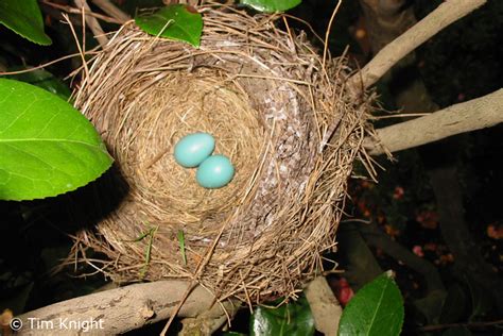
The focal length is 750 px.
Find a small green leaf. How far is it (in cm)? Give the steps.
Pixel: (173, 23)
Edges: (135, 19), (202, 27)
Size in the image = √((202 − 135)² + (27 − 19)²) = 67 px
True size ≈ 3.7 cm
Distance = focal length × true size ÷ size in the image = 750 × 3.7 ÷ 67 = 41.4 cm
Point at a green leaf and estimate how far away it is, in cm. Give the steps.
Pixel: (42, 81)
Edges: (9, 69), (70, 91)
Size in the image = √((70 − 9)² + (91 − 69)²) = 65 px
True size ≈ 4.1 cm
Distance = focal length × true size ÷ size in the image = 750 × 4.1 ÷ 65 = 47.3 cm
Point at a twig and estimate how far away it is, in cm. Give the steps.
Pixel: (77, 45)
Edges: (66, 14), (88, 77)
Size in the image = √((88 − 66)² + (77 − 14)²) = 67 px
True size ≈ 3.8 cm
Distance = focal length × true size ÷ size in the image = 750 × 3.8 ÷ 67 = 42.5 cm
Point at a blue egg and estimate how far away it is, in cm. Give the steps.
Pixel: (193, 149)
Edges: (176, 161), (212, 137)
Size in the image = √((212 − 176)² + (161 − 137)²) = 43 px
True size ≈ 3.0 cm
Distance = focal length × true size ÷ size in the image = 750 × 3.0 ÷ 43 = 52.3 cm
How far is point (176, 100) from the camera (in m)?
0.526
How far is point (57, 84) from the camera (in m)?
0.470
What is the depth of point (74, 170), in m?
0.325
